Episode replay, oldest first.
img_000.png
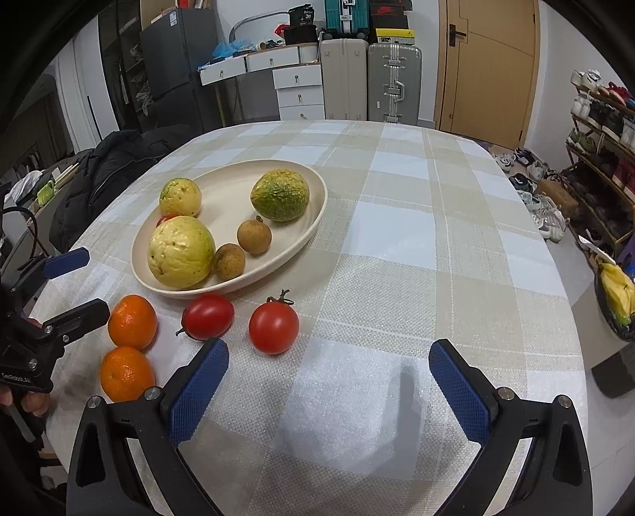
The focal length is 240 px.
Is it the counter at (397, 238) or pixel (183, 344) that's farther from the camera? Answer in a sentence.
The counter at (397, 238) is the more distant one.
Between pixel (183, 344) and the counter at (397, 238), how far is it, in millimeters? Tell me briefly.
Best guess: 195 millimeters.
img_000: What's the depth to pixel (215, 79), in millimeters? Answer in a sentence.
The depth is 1346 millimeters.
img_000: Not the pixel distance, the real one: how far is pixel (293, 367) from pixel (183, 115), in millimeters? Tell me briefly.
Looks like 2458 millimeters.
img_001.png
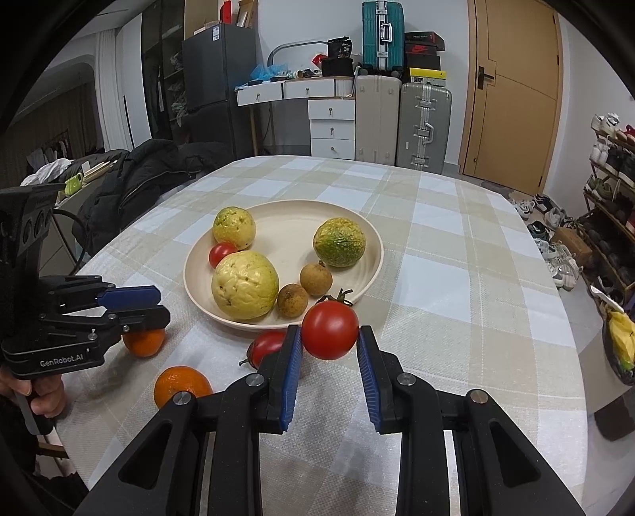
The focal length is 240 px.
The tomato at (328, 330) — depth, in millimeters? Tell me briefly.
Roughly 110 millimeters from the viewpoint.
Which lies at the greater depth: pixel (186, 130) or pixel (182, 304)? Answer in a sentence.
Pixel (186, 130) is farther.
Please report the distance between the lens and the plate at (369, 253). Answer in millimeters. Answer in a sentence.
The camera is 253 millimeters from the plate at (369, 253).
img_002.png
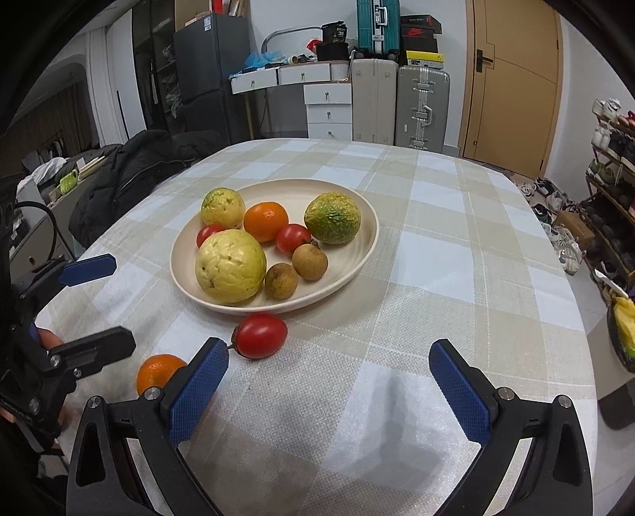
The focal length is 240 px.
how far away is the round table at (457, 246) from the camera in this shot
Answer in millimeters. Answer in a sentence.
Its depth is about 236 millimeters.
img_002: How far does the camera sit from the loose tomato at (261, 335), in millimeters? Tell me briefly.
Roughly 146 millimeters.
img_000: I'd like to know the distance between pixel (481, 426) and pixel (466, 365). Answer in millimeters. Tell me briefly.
28 millimeters
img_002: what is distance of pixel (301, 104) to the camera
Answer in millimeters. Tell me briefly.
Estimated at 1870 millimeters.
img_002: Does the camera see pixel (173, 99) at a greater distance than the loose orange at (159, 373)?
yes
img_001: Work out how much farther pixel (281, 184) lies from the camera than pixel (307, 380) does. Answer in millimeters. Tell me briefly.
Roughly 310 millimeters.
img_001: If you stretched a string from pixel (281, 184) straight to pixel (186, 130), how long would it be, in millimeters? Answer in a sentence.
They're about 2501 millimeters apart.
